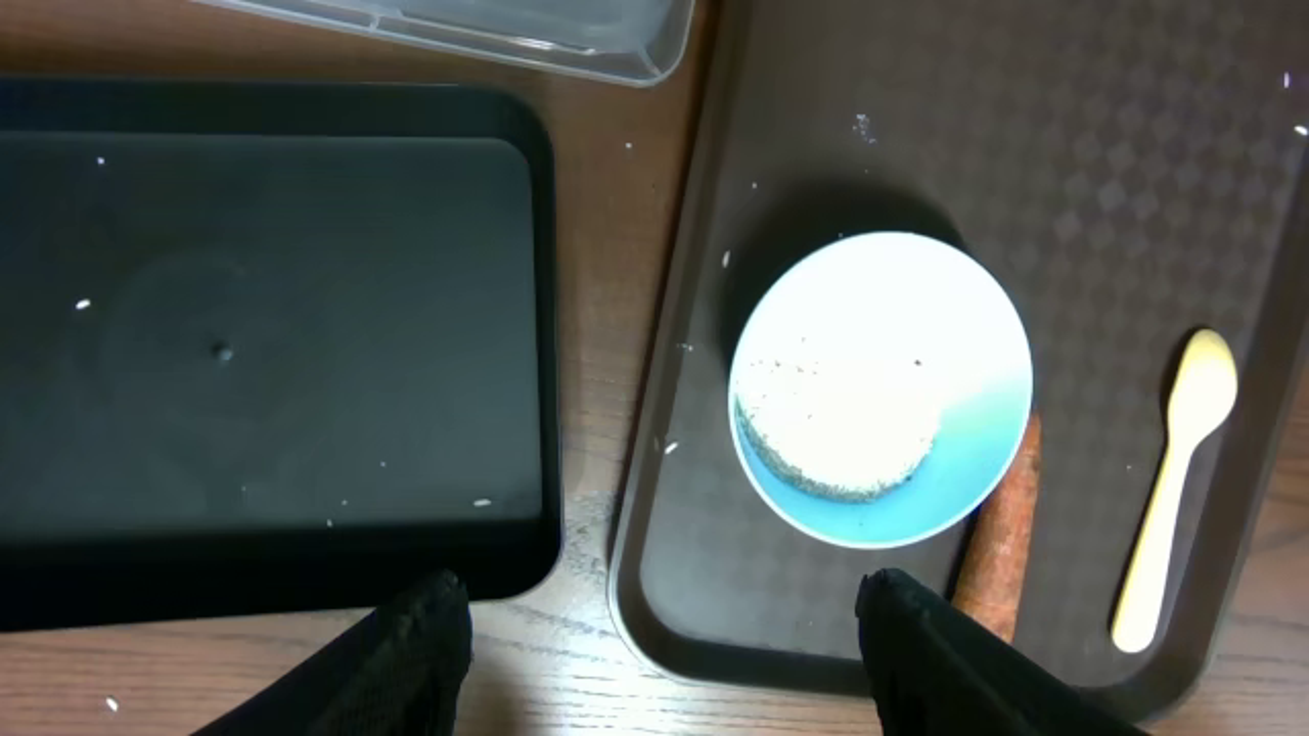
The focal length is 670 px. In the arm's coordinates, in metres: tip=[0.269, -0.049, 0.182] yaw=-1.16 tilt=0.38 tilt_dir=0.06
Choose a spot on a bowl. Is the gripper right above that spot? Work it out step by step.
Bowl: pixel (984, 389)
Spot straight below the gripper: (594, 404)
Offset right in the picture ~ 0.158 m
Offset up in the picture ~ 0.011 m
Picture right, in the arm's axes = (cos(yaw), sin(yaw)) = (cos(-1.16), sin(-1.16)) = (0.399, -0.917)
Picture up, in the arm's axes = (-sin(yaw), cos(yaw)) = (0.917, 0.399)
Move = offset right * picture right + offset up * picture up = 0.158 * (0.399, -0.917) + 0.011 * (0.917, 0.399) = (0.073, -0.140) m
New position = tip + move = (0.269, -0.049) + (0.073, -0.140) = (0.342, -0.189) m
Distance to move = sqrt(0.073**2 + (-0.140)**2) = 0.158 m
Lined up (within 0.02 m)? 0.158 >= 0.02, so no
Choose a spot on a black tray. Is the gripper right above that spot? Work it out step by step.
Black tray: pixel (266, 307)
Spot straight below the gripper: (594, 404)
Offset right in the picture ~ -0.130 m
Offset up in the picture ~ 0.040 m
Picture right, in the arm's axes = (cos(yaw), sin(yaw)) = (cos(-1.16), sin(-1.16)) = (0.399, -0.917)
Picture up, in the arm's axes = (-sin(yaw), cos(yaw)) = (0.917, 0.399)
Move = offset right * picture right + offset up * picture up = -0.130 * (0.399, -0.917) + 0.040 * (0.917, 0.399) = (-0.015, 0.135) m
New position = tip + move = (0.269, -0.049) + (-0.015, 0.135) = (0.254, 0.086) m
Distance to move = sqrt((-0.015)**2 + 0.135**2) = 0.136 m
Lined up (within 0.02 m)? 0.136 >= 0.02, so no
